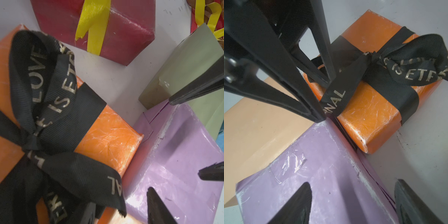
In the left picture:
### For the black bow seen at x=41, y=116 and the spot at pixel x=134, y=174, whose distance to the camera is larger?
spot at pixel x=134, y=174

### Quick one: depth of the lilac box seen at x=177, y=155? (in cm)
14.8

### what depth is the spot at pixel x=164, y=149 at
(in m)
0.142

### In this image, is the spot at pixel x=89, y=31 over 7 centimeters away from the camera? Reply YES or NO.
YES

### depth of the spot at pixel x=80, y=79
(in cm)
11.0

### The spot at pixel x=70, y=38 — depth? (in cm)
17.1

